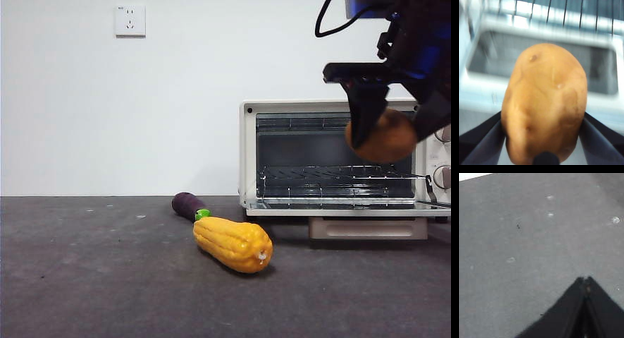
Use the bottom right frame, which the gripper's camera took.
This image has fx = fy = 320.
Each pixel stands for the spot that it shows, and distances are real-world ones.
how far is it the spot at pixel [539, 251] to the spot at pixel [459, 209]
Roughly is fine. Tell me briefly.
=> They're about 27 cm apart.
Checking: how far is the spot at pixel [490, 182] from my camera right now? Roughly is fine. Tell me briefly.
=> 87 cm.
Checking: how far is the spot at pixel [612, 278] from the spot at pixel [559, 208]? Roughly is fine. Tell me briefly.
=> That's roughly 24 cm.
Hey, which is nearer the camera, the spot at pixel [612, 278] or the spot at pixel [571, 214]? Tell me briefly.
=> The nearer one is the spot at pixel [612, 278].
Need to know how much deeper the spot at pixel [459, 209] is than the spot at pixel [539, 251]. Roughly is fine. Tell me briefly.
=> Close to 16 cm.
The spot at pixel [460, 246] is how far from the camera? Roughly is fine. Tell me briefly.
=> About 70 cm from the camera.
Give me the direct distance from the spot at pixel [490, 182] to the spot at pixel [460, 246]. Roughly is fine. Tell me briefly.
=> I'd say 25 cm.
